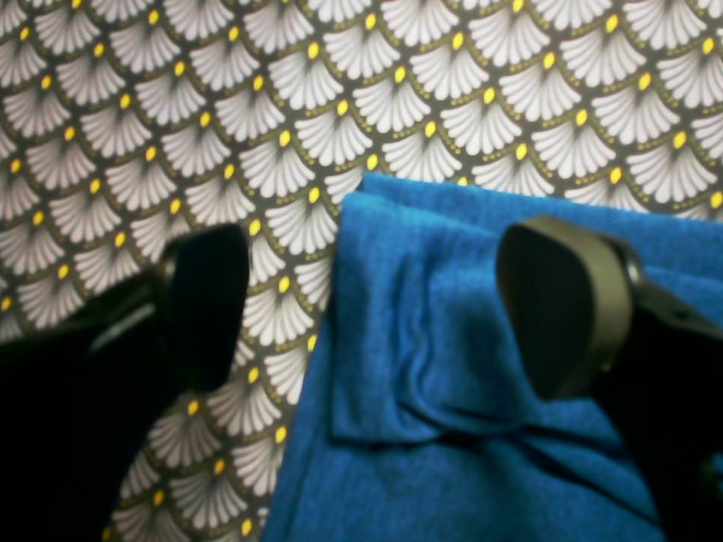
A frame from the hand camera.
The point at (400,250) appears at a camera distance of 5.4 inches.
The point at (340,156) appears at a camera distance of 6.9 inches.
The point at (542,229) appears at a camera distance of 3.3 inches.
